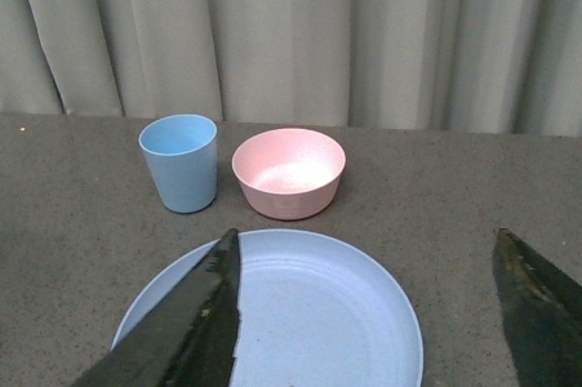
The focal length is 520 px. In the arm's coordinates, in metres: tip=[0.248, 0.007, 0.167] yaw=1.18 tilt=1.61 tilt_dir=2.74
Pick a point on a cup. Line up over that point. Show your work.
Cup: pixel (178, 159)
Spot straight below the gripper: below the picture
Offset right in the picture ≈ -0.145 m
Offset up in the picture ≈ 0.347 m
Picture right, in the arm's axes = (cos(yaw), sin(yaw)) = (cos(1.18), sin(1.18)) = (0.381, 0.925)
Picture up, in the arm's axes = (-sin(yaw), cos(yaw)) = (-0.925, 0.381)
Move = offset right · picture right + offset up · picture up = -0.145 · (0.381, 0.925) + 0.347 · (-0.925, 0.381) = (-0.376, -0.002) m
Target = tip + move = (0.248, 0.007) + (-0.376, -0.002) = (-0.128, 0.005) m
Length of the move = √((-0.376)² + (-0.002)²) = 0.376 m
Lined up before the move (within 0.02 m)? 0.376 ≥ 0.02, so no
